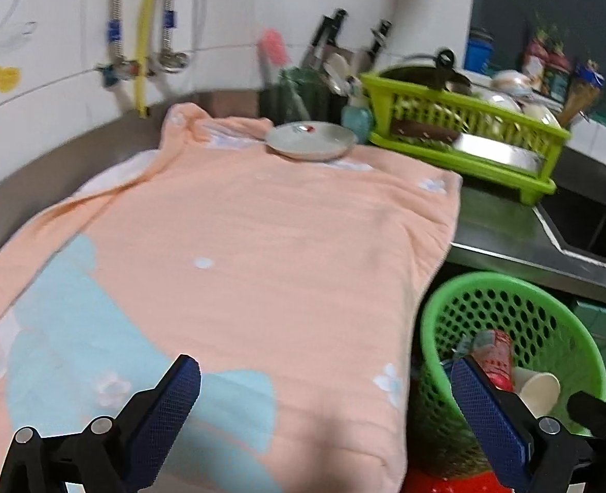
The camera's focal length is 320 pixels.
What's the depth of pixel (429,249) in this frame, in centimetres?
The camera is separated from pixel (429,249) by 39.2 cm.

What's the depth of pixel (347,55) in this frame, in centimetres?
The camera is separated from pixel (347,55) by 74.6 cm.

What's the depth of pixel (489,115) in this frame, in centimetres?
The camera is separated from pixel (489,115) by 46.4 cm.

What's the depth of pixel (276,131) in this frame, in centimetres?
The camera is separated from pixel (276,131) by 65.2 cm.

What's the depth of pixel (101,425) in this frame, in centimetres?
The camera is separated from pixel (101,425) by 6.3 cm.

